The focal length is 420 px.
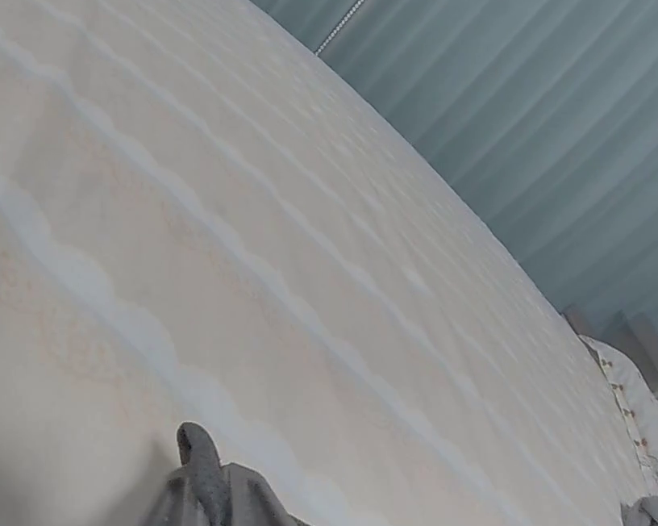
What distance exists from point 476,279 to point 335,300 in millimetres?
386

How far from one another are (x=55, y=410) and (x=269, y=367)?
0.278 ft

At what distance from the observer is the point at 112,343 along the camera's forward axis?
4.40 inches

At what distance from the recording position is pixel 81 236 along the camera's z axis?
126 millimetres

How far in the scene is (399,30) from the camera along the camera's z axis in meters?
1.18

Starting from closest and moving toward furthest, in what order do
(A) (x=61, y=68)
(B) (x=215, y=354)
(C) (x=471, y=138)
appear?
1. (B) (x=215, y=354)
2. (A) (x=61, y=68)
3. (C) (x=471, y=138)

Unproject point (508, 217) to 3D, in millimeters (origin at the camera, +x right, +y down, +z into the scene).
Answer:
(609, -149, 1419)

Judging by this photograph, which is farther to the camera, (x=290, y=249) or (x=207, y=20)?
(x=207, y=20)

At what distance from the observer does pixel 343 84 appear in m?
0.98

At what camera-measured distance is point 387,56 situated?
121.8 centimetres

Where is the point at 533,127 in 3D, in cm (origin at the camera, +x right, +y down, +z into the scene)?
(65.1, -41.1, 127.0)

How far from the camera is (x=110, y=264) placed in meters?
0.13

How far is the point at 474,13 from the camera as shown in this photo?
1135 millimetres

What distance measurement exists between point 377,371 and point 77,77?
0.22 meters

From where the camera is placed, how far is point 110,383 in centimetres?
10.4

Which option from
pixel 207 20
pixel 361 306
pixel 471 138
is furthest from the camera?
pixel 471 138

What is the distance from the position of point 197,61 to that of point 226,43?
154 mm

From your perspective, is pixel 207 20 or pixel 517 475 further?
pixel 207 20

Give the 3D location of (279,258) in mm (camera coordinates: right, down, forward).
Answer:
(-25, -2, 215)

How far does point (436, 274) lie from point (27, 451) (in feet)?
1.28

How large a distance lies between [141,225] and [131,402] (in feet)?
0.24

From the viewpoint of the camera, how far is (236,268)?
182 millimetres
